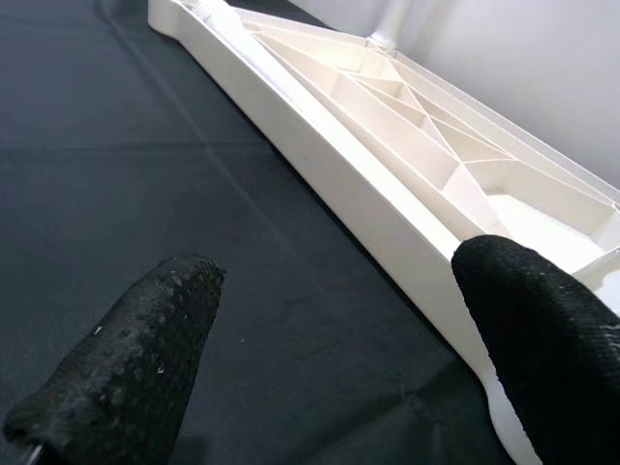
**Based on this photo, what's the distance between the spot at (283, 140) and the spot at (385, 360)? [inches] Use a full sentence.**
The direct distance between the spot at (283, 140) and the spot at (385, 360) works out to 7.2 inches.

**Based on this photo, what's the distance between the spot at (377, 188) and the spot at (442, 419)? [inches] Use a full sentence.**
The direct distance between the spot at (377, 188) and the spot at (442, 419) works out to 4.9 inches.

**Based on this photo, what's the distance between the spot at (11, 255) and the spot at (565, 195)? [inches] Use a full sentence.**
The direct distance between the spot at (11, 255) and the spot at (565, 195) works out to 17.3 inches.

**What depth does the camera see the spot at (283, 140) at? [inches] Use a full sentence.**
The camera is separated from the spot at (283, 140) by 11.6 inches.

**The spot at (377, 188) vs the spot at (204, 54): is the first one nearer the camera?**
Yes

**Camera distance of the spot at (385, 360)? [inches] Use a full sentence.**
In this image, the depth of the spot at (385, 360) is roughly 6.9 inches.

